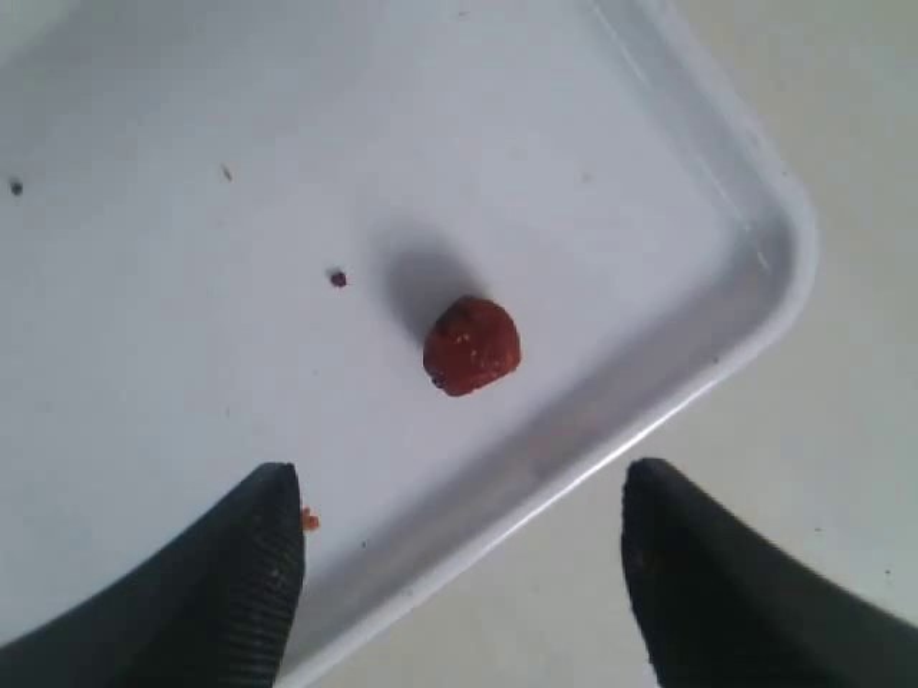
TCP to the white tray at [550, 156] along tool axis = 89 millimeters
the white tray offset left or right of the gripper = right 24 millimeters
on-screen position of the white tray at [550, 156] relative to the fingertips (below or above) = above
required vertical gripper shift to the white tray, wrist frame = up 48 millimeters
